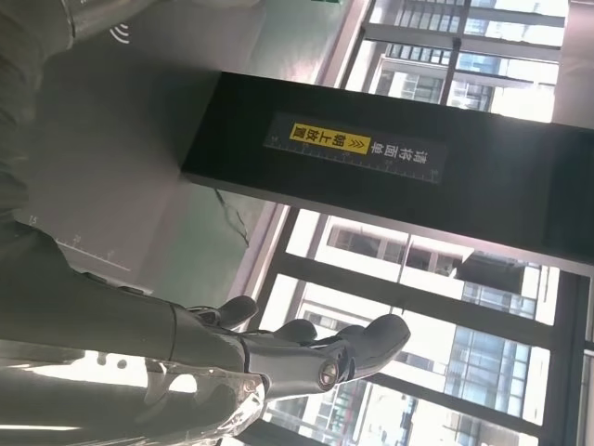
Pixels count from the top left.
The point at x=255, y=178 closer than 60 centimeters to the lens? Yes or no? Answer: Yes.
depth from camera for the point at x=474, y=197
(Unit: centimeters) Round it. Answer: Roughly 39 centimeters.
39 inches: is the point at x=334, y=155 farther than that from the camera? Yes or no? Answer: No.
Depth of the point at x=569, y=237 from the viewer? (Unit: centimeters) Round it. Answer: Roughly 36 centimeters.
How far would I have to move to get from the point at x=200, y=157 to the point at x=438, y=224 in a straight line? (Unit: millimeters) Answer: Roughly 282 millimeters.
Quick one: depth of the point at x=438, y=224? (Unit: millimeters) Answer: Roughly 392 millimeters.
